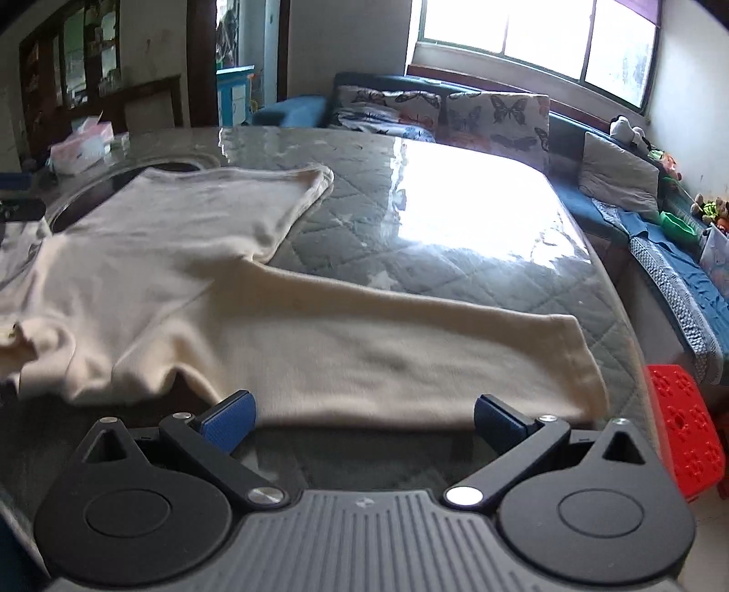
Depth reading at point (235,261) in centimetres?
roughly 21.7cm
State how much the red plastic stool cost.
I can't tell what the red stool cost from a photo.
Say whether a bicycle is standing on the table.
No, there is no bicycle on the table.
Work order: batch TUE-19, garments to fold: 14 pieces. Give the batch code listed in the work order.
The batch code in the work order is TUE-19.
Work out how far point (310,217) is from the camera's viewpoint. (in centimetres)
roughly 30.4cm
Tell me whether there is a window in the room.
Yes, there is.
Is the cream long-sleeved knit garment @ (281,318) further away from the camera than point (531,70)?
no
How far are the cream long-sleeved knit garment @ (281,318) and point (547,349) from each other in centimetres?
roughly 17.4cm
